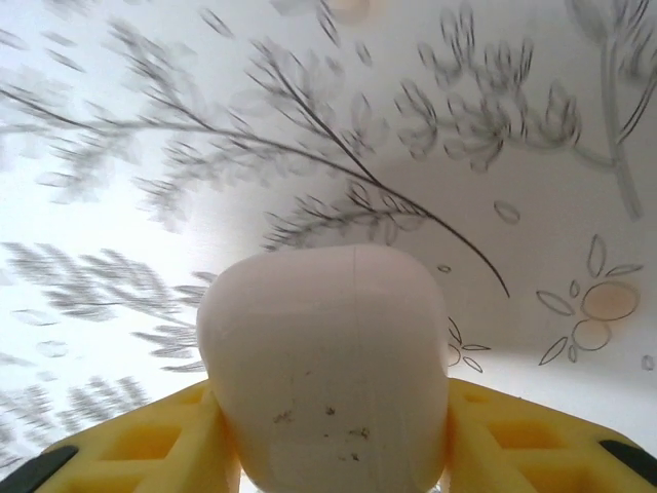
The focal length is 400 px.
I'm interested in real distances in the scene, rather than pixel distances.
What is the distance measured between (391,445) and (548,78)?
0.262 ft

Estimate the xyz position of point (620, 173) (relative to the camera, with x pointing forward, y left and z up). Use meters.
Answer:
(0.087, -0.064, 0.016)

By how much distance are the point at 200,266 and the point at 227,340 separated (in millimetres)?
42

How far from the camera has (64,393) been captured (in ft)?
0.424

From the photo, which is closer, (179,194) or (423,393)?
(423,393)

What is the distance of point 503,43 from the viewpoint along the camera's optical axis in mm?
81

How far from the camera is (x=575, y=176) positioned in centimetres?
8.9

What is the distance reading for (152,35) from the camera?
0.088m

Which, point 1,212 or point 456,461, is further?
point 1,212

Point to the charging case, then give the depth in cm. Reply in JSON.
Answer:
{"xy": [323, 350], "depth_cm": 6.9}

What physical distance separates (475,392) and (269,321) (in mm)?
46

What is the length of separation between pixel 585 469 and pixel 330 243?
66mm

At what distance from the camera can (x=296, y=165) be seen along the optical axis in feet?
0.311

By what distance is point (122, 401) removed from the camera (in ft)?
0.419

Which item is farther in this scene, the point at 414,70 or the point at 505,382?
the point at 505,382

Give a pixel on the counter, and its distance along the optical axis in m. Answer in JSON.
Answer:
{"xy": [534, 154], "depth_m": 0.088}

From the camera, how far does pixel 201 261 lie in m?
0.106

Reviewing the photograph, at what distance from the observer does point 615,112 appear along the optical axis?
0.273ft

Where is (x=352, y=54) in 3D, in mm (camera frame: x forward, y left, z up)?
(85, -4, 41)
